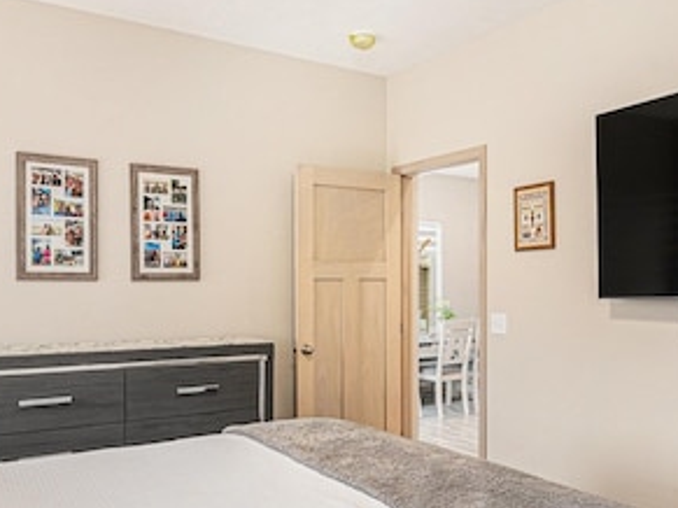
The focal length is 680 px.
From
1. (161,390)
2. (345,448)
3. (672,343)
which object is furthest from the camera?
(161,390)

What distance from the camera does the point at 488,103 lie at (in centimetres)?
376

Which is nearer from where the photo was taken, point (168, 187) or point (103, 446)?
point (103, 446)

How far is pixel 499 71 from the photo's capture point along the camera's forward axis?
3.68 meters

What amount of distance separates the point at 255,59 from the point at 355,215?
3.53ft

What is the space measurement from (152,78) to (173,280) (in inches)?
42.7

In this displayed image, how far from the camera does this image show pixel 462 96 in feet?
12.9

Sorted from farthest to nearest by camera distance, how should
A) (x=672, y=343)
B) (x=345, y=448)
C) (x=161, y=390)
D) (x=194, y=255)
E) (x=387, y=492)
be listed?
(x=194, y=255), (x=161, y=390), (x=672, y=343), (x=345, y=448), (x=387, y=492)

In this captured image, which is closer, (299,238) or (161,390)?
(161,390)

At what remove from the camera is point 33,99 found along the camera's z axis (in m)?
3.46

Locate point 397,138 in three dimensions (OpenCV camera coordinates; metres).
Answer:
(0.39, -0.74, 4.47)

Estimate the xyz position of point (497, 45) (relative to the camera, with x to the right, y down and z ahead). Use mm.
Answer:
(859, -1108, 3698)

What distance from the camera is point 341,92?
4406mm

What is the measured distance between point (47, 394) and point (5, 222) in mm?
904

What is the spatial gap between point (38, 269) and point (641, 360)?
9.35 feet

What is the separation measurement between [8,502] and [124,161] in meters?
2.24

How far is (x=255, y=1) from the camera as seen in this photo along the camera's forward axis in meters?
3.41

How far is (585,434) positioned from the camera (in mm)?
3083

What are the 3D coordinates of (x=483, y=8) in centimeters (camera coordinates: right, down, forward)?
(72, -121, 343)

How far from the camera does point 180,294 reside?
12.4 ft

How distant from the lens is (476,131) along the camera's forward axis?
383cm

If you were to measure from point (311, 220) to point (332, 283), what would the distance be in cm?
39
